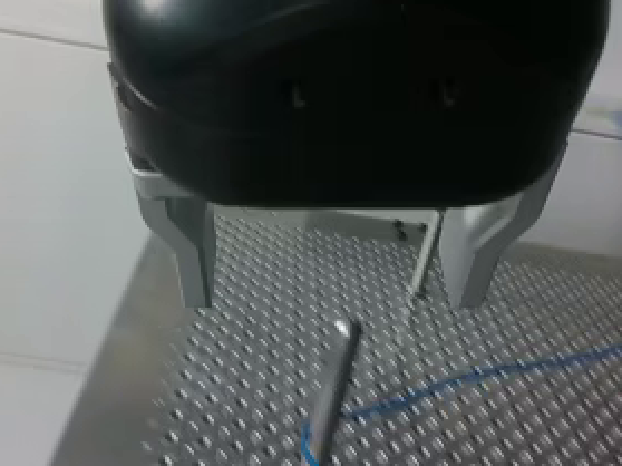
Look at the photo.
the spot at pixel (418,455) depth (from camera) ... 43.3 cm
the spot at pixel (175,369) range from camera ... 46.1 cm
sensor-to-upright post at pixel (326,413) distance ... 27.3 cm
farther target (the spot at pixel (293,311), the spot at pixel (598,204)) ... the spot at pixel (598,204)
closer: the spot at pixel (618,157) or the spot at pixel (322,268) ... the spot at pixel (322,268)
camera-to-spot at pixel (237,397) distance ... 44.7 cm
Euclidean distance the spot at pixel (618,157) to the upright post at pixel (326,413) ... 108.8 cm
